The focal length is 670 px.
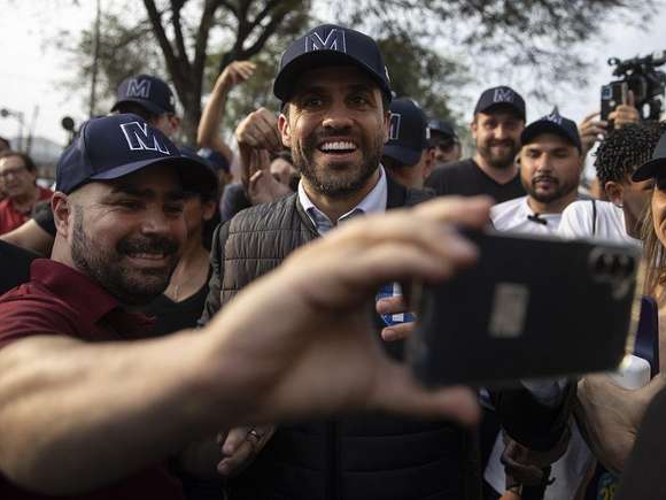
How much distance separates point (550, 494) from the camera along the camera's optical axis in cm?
254

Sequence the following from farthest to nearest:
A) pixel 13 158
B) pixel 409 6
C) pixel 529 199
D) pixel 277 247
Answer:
1. pixel 409 6
2. pixel 13 158
3. pixel 529 199
4. pixel 277 247

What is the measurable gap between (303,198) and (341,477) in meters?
1.01

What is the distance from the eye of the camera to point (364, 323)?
908 millimetres

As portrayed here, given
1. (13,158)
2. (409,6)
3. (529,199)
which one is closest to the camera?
(529,199)

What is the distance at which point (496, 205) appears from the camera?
485 cm

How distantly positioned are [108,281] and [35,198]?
4757 mm

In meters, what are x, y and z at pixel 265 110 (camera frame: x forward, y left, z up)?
(3.39, 0.34, 0.70)

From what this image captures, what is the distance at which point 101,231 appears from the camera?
190cm

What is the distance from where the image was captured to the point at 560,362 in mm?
884

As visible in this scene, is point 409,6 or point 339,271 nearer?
point 339,271

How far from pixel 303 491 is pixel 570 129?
11.1 ft

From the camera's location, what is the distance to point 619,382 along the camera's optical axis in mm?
1921

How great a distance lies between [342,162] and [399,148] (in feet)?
4.29

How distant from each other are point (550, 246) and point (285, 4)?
15.3m

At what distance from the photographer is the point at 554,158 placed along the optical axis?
446 centimetres

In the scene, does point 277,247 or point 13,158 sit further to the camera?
point 13,158

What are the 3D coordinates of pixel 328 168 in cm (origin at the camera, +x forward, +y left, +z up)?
(249, 1, 30)

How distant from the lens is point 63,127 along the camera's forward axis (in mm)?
9711

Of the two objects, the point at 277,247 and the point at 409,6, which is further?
the point at 409,6

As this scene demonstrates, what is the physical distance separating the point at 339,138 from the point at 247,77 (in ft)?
6.30

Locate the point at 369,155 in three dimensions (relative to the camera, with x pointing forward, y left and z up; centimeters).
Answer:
(250, -13, 35)

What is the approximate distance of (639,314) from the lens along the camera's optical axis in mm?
2025
